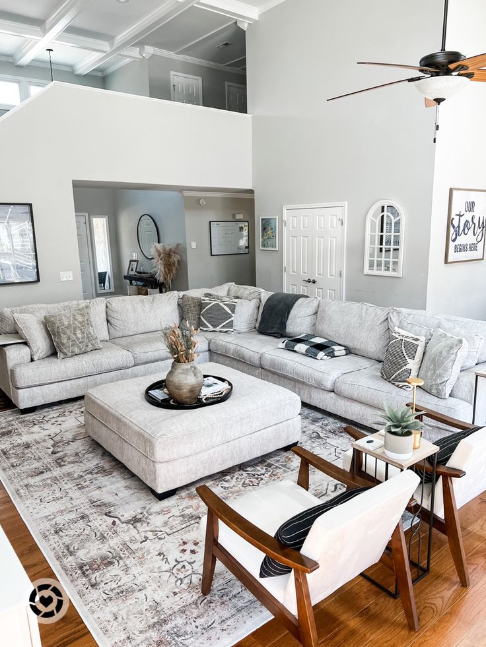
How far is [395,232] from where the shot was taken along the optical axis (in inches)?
221

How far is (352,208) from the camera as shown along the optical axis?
608 cm

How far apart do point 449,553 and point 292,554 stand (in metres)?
1.28

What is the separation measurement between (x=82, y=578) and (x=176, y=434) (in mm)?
872

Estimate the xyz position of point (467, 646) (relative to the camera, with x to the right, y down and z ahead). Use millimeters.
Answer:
(871, 1250, 1800)

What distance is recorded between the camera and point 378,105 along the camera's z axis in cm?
556

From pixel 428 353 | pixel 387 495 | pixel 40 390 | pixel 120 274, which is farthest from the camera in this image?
pixel 120 274

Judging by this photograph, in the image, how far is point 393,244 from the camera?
5.63 meters

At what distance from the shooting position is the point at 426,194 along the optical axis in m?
5.23

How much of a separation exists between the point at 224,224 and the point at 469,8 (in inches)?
198

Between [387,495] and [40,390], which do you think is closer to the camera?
[387,495]

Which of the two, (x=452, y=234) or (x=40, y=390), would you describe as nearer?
(x=40, y=390)

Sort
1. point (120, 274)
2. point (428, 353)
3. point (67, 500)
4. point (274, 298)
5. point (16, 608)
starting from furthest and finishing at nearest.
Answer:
point (120, 274)
point (274, 298)
point (428, 353)
point (67, 500)
point (16, 608)

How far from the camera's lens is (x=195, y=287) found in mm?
8852

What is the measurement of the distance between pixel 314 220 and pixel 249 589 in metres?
5.59

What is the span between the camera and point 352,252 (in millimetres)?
6188

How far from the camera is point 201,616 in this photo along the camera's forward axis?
197cm

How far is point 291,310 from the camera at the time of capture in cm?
492

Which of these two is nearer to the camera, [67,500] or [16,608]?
[16,608]

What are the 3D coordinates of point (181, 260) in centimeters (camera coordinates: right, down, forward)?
(-114, -119, 871)

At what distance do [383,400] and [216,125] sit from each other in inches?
208

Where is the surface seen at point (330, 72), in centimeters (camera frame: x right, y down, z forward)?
(114, -327, 605)

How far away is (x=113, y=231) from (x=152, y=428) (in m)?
8.72
